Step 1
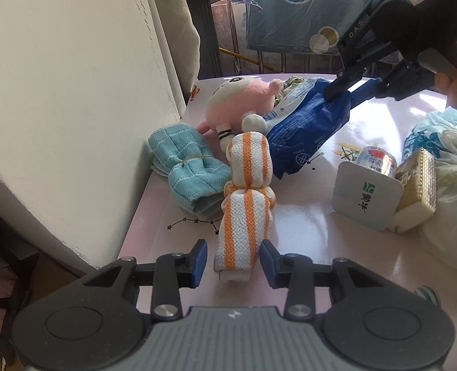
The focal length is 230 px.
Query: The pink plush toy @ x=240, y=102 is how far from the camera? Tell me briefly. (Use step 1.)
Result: Looks like 263 mm.
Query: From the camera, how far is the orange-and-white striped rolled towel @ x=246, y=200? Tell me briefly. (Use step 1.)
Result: 156 mm or so.
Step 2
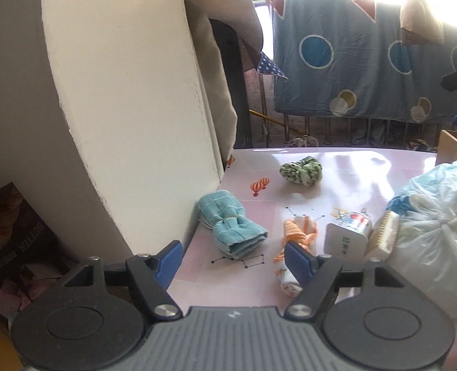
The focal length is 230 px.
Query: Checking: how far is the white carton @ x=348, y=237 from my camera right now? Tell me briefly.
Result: Close to 258 mm.
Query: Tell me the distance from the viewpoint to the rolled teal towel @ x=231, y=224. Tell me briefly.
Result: Depth: 353 mm.
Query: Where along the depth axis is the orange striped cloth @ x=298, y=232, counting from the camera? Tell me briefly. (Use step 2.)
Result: Approximately 294 mm.
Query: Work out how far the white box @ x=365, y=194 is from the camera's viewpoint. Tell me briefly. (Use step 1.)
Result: Close to 173 mm.
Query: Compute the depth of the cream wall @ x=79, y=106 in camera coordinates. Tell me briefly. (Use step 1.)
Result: Roughly 173 mm from the viewpoint.
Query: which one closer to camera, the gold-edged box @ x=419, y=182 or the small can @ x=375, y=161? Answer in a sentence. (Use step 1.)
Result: I'd say the gold-edged box.
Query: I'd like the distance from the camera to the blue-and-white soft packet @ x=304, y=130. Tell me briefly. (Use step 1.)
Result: Looks like 216 mm.
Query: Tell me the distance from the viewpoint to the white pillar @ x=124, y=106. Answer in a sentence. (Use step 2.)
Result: The camera is 238 mm from the white pillar @ x=124, y=106.
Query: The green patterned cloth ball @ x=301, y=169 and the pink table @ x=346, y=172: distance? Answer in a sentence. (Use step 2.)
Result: My estimate is 116 mm.
